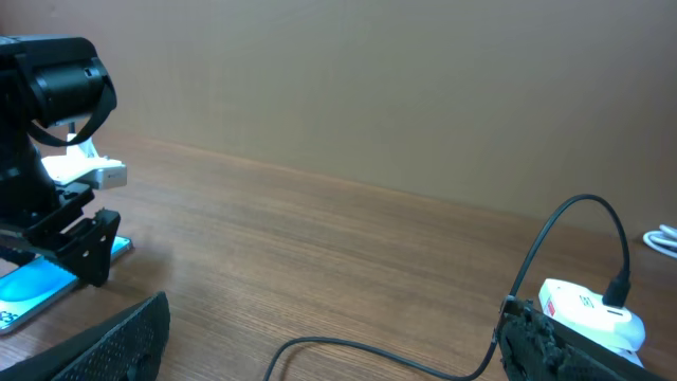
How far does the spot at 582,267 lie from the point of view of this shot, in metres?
0.449m.

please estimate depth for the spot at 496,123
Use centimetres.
53.3cm.

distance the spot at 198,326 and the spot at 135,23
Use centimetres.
62.3cm.

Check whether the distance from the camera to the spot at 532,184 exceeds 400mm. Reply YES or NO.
YES.

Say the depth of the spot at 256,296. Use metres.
0.348m.

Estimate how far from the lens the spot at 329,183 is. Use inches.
24.0in.

